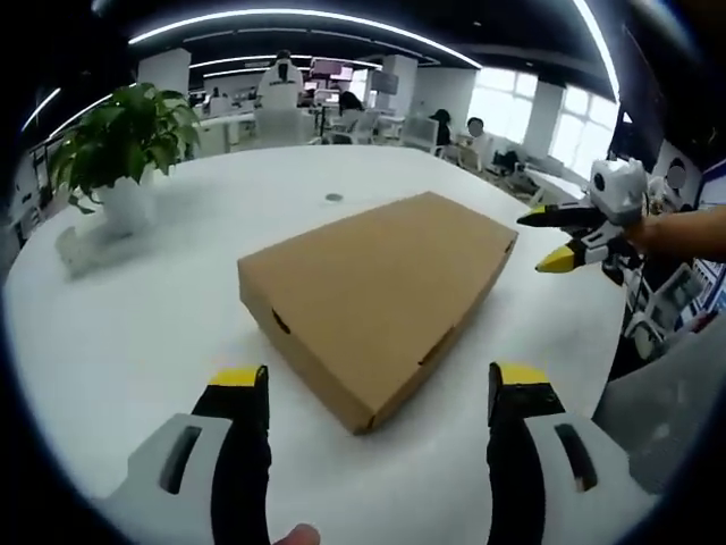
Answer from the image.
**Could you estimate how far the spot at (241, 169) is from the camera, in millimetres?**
612 millimetres

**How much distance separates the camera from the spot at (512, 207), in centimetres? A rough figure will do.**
68 centimetres

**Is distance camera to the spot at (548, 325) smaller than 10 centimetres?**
nope

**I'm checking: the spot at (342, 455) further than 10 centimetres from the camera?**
yep

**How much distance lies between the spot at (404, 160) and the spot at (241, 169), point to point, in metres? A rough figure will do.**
0.60 metres

